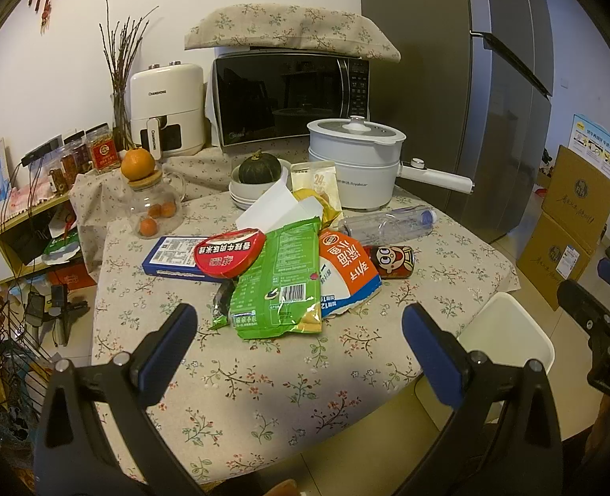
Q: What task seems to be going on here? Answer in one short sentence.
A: The gripper seems to be about to pick up or sort the packaged food and other items piled on the table.
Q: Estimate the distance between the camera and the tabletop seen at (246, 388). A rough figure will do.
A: 25 cm
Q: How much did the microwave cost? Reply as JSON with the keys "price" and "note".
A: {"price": null, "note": "The photo doesn't show what the microwave cost, so I can't tell."}
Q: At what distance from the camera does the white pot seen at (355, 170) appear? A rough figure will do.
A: 48 cm
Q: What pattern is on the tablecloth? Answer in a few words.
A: Small floral sprigs on beige
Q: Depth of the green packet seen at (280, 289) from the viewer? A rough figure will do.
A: 30 cm
